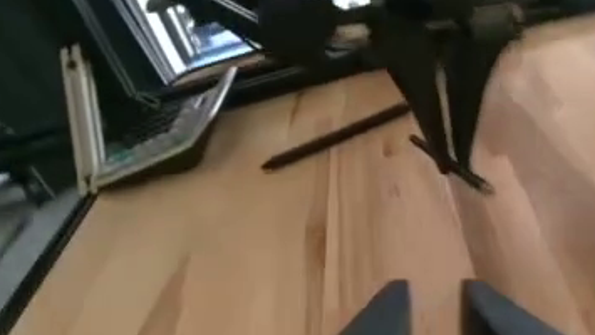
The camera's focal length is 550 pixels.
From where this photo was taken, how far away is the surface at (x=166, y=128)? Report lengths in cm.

54.9

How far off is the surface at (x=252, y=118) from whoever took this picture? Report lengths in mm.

563

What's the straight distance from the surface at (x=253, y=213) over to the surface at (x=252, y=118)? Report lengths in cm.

17.5

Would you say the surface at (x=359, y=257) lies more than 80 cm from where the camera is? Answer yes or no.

No.

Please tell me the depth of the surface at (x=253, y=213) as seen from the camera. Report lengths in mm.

410

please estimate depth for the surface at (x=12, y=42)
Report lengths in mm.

2393

